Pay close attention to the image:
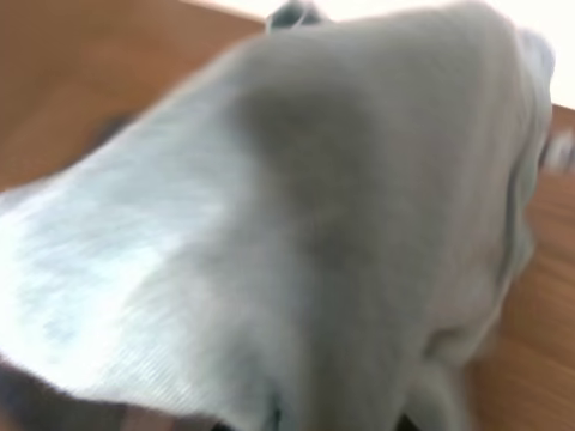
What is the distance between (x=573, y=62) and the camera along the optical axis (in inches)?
11.00

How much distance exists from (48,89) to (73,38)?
71mm

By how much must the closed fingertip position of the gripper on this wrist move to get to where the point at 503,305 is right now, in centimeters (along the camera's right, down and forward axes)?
(14.6, 3.0, 16.6)

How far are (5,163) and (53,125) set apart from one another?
0.179 ft

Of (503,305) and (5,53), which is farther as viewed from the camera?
(5,53)

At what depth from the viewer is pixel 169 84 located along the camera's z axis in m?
0.390

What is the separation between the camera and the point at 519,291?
10.39 inches

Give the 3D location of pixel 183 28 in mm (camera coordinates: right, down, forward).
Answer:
(-110, -200, 422)

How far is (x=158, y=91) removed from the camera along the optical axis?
0.388m

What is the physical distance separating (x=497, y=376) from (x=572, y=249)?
110 millimetres

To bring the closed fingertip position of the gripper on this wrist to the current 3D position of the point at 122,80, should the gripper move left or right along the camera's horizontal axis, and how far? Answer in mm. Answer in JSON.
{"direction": "left", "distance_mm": 171}

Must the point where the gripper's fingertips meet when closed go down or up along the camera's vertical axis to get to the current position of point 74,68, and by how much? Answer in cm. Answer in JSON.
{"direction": "up", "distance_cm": 18.7}

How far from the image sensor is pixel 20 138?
389 millimetres

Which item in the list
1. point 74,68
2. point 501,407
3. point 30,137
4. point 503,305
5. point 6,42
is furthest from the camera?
point 6,42

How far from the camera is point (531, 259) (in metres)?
0.271

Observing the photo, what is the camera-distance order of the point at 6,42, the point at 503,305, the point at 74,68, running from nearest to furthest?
the point at 503,305 → the point at 74,68 → the point at 6,42

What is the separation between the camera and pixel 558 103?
31.5 cm

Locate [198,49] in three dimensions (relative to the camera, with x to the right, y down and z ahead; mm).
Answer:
(-91, -170, 405)

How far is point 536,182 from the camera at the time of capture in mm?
293

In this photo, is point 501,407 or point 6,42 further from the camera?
point 6,42

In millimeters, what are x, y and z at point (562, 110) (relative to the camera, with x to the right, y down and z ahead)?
(236, -90, 315)

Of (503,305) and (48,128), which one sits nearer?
(503,305)

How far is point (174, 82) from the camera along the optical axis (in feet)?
1.281

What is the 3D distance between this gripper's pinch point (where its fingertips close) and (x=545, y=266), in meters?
0.251

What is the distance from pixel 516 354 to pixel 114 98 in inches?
16.17

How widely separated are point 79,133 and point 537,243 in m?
0.408

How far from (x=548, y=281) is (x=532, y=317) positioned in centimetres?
3.0
